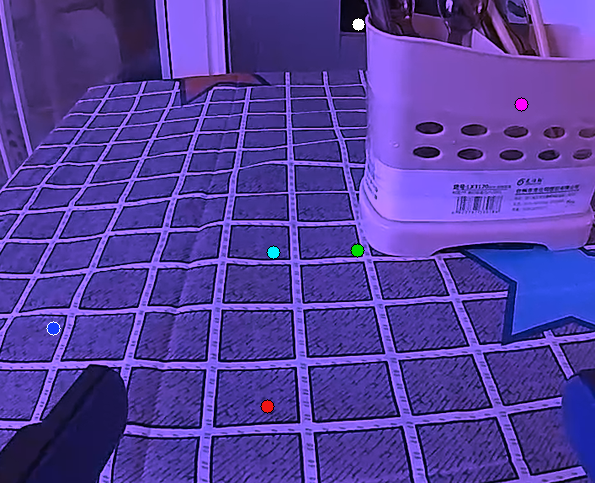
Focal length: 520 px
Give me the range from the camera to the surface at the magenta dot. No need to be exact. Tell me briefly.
25 centimetres from the camera.
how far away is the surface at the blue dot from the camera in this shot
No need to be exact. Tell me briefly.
Approximately 26 centimetres.
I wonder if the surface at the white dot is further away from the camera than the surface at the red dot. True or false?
True
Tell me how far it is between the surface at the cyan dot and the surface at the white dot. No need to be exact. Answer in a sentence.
The distance is about 178 centimetres.
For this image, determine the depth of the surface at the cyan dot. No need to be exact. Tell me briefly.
About 31 centimetres.
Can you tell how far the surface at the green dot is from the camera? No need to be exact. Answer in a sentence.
I'd say 31 centimetres.
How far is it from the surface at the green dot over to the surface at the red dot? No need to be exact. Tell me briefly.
About 12 centimetres, straight-line.
